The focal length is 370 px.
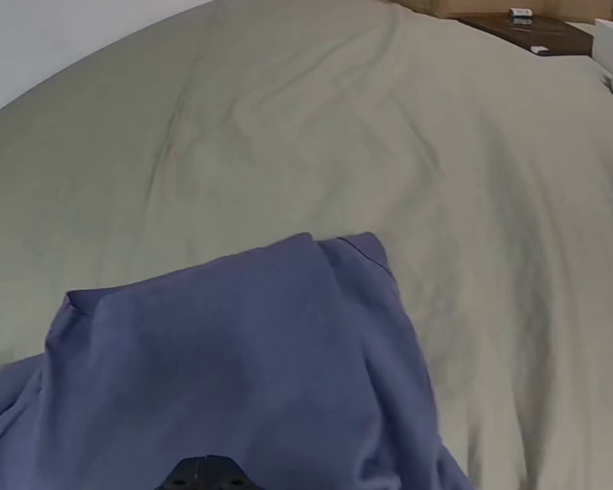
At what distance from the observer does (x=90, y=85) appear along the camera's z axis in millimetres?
568

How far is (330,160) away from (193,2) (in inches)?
34.55

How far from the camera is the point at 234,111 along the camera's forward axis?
0.35m

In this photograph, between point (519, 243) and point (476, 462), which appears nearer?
point (476, 462)

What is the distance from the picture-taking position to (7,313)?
22.5cm

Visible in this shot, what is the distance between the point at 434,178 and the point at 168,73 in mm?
416

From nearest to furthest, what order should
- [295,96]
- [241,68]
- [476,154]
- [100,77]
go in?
1. [476,154]
2. [295,96]
3. [241,68]
4. [100,77]

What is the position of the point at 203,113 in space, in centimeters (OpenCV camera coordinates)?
(-10.1, -14.2, 36.4)

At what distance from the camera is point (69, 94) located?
572mm

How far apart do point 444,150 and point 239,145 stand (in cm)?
16.6

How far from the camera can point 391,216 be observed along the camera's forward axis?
23.3cm

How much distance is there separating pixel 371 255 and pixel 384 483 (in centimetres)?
11.2

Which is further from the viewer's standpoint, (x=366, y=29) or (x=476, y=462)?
(x=366, y=29)

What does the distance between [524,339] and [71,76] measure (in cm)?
93.7

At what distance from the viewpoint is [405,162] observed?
265 millimetres

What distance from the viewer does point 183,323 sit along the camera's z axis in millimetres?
165

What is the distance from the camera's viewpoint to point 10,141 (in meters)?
0.51

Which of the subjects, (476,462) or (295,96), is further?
(295,96)

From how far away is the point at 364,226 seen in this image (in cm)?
23.0

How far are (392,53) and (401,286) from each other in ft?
1.05

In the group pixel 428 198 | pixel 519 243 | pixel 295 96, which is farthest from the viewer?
pixel 295 96

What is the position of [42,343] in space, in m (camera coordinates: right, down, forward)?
(-0.182, 0.065, 0.200)

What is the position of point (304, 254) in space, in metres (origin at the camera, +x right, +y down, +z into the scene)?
(-0.001, 0.004, 0.182)
